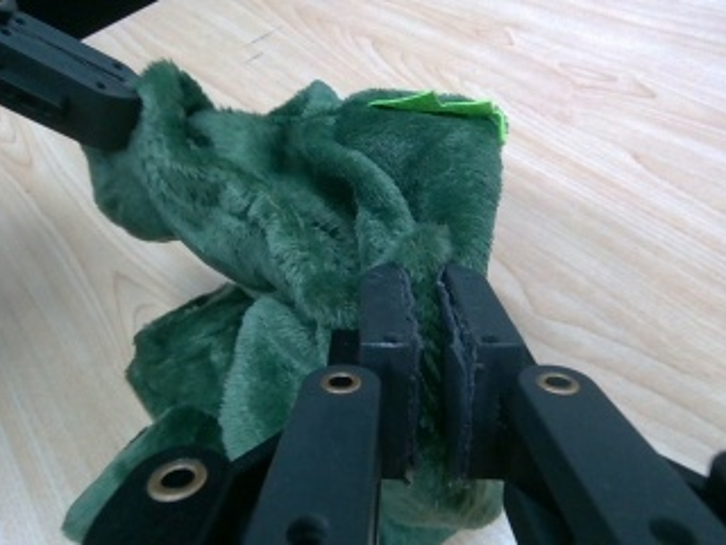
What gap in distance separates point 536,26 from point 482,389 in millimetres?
339

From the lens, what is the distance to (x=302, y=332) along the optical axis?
111mm

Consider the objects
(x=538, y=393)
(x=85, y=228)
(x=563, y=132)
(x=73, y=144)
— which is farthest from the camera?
(x=73, y=144)

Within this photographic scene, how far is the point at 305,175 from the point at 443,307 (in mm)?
67

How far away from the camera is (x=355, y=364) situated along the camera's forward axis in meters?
0.080

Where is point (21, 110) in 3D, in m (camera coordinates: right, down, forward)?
(-0.103, -0.049, 0.150)

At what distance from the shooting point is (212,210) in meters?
0.135

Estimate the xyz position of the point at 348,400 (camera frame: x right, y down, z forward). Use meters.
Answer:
(-0.002, 0.017, 0.065)

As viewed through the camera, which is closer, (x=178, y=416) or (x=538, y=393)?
(x=538, y=393)

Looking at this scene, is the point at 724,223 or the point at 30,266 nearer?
the point at 724,223

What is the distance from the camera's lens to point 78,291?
0.863ft

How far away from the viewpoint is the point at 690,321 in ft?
0.636

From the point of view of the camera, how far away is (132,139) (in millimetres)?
159

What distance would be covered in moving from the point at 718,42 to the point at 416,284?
0.322m

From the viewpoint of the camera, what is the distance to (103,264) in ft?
0.890

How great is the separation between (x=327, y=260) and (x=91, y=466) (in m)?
0.162

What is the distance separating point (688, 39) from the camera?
0.985ft

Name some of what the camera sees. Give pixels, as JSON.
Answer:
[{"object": "cloth", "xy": [425, 307]}]
